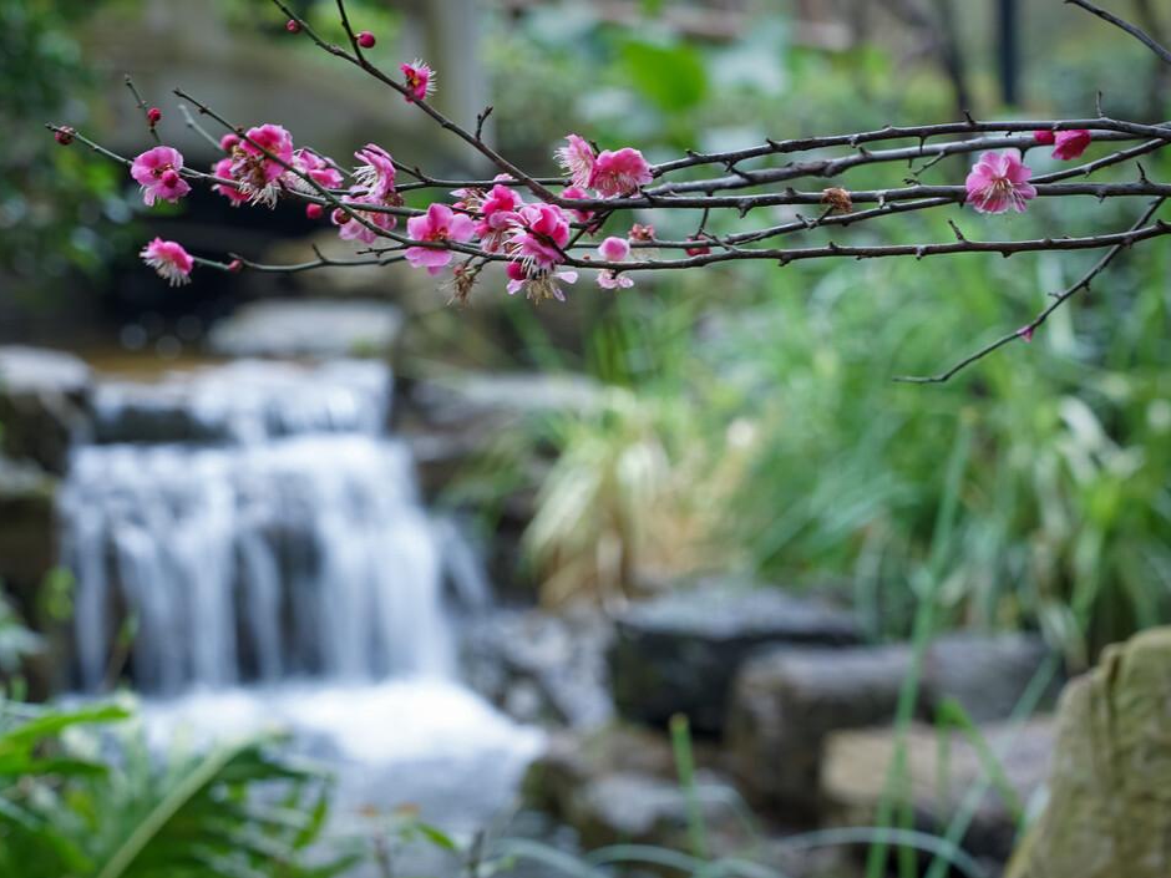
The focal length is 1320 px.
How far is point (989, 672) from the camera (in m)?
3.139
